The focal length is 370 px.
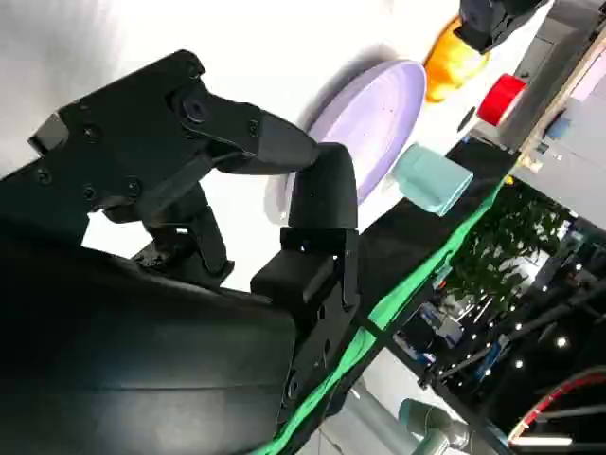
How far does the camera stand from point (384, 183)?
54.3cm

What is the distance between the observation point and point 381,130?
39.9cm

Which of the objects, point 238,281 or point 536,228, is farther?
point 536,228

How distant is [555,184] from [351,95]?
2547 mm

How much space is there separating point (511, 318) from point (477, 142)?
13.983ft

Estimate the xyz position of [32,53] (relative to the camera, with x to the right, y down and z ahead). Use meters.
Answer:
(-0.095, -0.062, 0.129)

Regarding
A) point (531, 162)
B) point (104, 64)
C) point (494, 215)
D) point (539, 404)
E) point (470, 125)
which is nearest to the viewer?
point (104, 64)

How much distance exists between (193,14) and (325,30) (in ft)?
0.333

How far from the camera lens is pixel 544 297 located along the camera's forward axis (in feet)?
14.617

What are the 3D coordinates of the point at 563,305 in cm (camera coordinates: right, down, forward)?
(310.9, 89.5, 438.7)

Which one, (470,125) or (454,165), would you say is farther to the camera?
(470,125)

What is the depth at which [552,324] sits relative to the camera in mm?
4482

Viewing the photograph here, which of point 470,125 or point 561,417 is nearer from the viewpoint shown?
point 470,125

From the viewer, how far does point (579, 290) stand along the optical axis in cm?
427.1

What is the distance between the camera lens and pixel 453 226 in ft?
3.329

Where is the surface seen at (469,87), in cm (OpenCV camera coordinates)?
(26.2, -22.6, 58.2)

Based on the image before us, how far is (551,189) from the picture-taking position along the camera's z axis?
2.326 m

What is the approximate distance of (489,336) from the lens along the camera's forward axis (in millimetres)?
4679

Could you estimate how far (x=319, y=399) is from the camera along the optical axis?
0.957m

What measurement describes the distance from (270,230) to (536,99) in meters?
1.967

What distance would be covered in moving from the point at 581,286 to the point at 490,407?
6.289ft

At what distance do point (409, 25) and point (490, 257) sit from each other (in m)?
4.179

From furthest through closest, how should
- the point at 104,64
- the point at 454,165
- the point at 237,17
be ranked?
the point at 454,165
the point at 237,17
the point at 104,64
